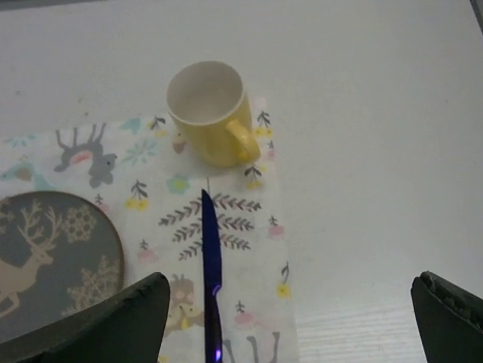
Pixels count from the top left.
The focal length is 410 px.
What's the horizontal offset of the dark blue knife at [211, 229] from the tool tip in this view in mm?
left by 88
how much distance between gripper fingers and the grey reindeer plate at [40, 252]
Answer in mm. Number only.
395
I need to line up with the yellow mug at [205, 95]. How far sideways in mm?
left by 89
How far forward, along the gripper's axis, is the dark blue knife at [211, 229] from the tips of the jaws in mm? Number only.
204
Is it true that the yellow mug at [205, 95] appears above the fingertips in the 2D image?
yes
